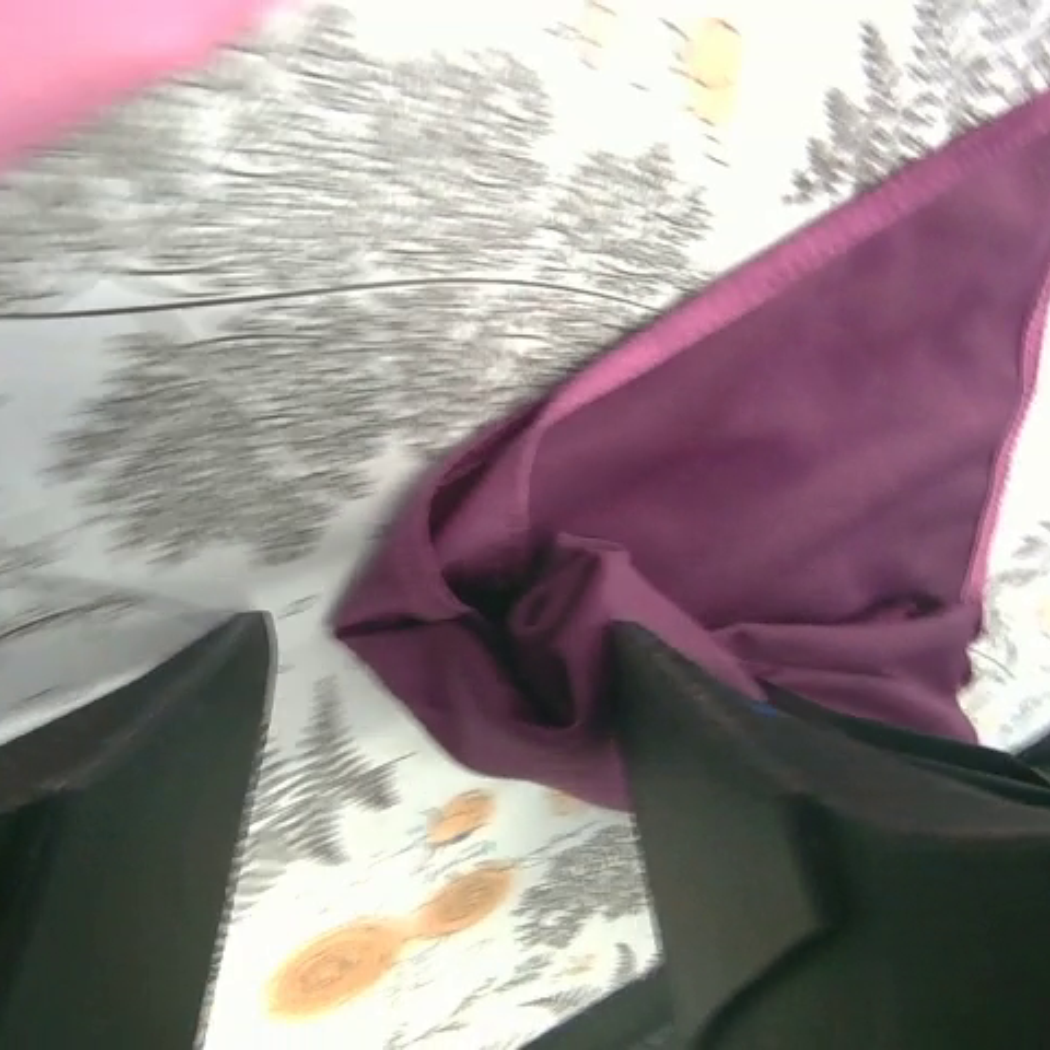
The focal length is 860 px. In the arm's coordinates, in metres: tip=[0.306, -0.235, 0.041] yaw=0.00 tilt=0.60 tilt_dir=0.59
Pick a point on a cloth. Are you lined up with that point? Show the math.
Cloth: pixel (764, 486)
Where the gripper would land, going straight down: (397, 591)
Offset right in the picture ≈ 0.099 m
Offset up in the picture ≈ -0.005 m, after correcting for the viewing angle (in raw pixels, the point is above the landing spot)
Picture right, in the arm's axes = (cos(yaw), sin(yaw)) = (cos(0.00), sin(0.00)) = (1.000, 0.000)
Picture up, in the arm's axes = (-sin(yaw), cos(yaw)) = (0.000, 1.000)
Move = offset right × picture right + offset up × picture up = 0.099 × (1.000, 0.000) + (-0.005) × (0.000, 1.000) = (0.099, -0.005) m
Target = tip + move = (0.306, -0.235) + (0.099, -0.005) = (0.405, -0.240) m
Distance to move = √(0.099² + (-0.005)²) = 0.099 m
Lined up (within 0.02 m)? 0.099 ≥ 0.02, so no
